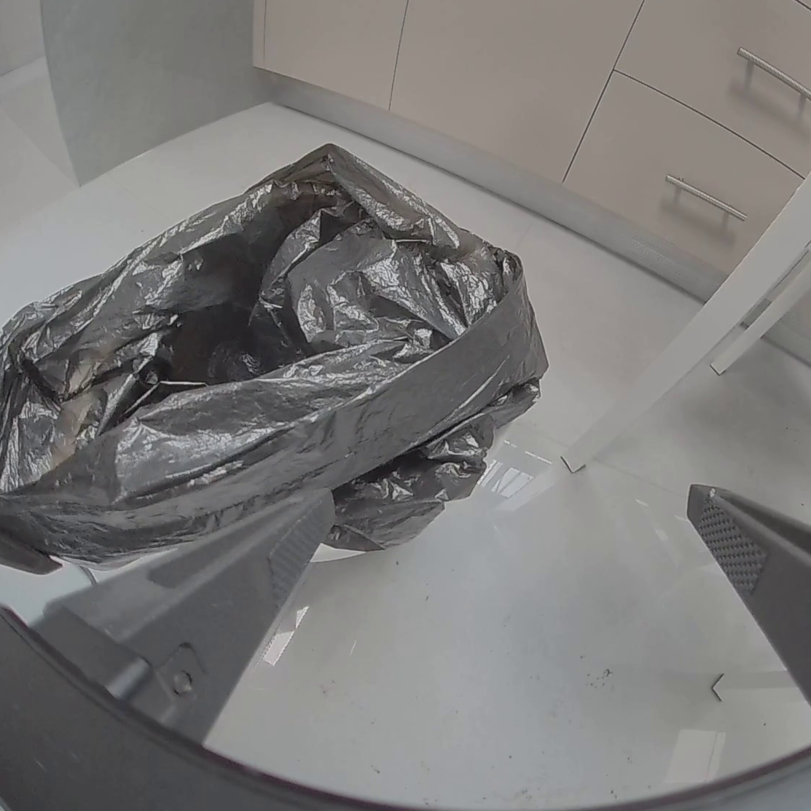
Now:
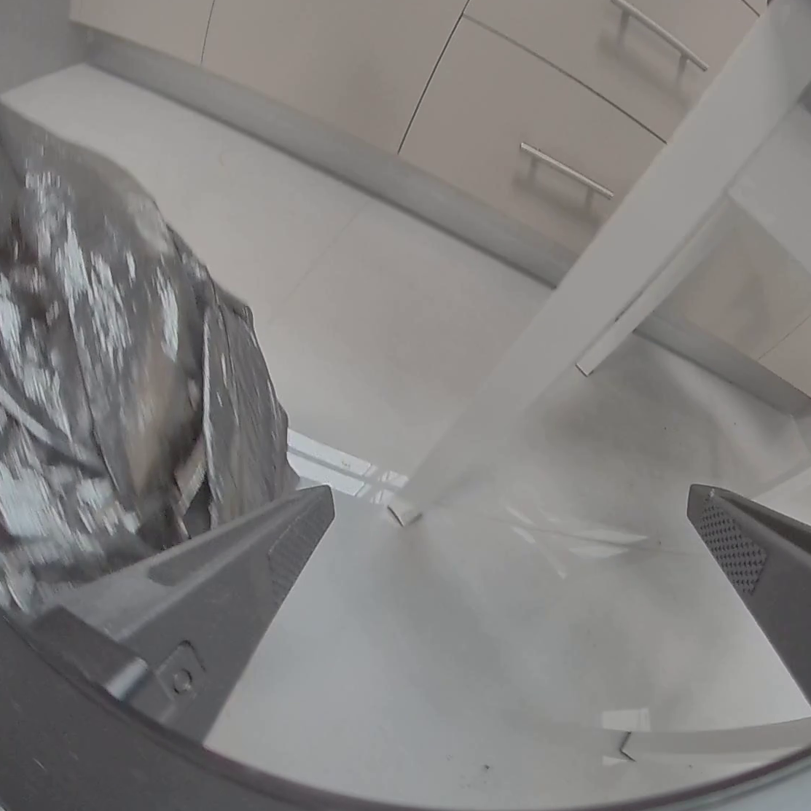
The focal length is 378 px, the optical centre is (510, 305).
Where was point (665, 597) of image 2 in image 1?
hidden
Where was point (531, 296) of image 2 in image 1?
[674, 303]
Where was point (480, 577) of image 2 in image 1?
[625, 520]
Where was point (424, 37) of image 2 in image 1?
[583, 88]
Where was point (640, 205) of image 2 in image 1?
[759, 254]
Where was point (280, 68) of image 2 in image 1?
[461, 113]
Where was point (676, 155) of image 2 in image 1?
[779, 227]
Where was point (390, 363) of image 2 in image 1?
[563, 352]
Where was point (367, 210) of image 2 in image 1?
[534, 228]
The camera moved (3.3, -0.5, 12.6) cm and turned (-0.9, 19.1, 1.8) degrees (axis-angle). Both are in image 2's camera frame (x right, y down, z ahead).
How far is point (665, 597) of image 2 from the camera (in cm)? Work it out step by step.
Same point in image 1: hidden, so can't triangulate
Depth ≈ 36.7 cm
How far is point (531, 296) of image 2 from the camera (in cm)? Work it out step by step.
Same point in image 1: (674, 303)
Lens distortion: too large to triangulate
Depth ≈ 67.2 cm
